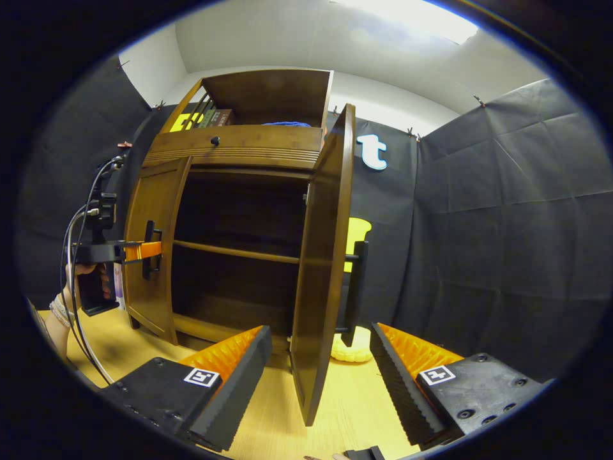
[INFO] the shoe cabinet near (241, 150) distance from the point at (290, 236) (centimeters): 36
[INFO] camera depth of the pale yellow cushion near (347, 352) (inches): 20
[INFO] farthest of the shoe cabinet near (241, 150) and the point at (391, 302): point at (391, 302)
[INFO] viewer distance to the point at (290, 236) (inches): 26
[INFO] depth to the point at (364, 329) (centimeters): 60
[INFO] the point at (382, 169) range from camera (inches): 36
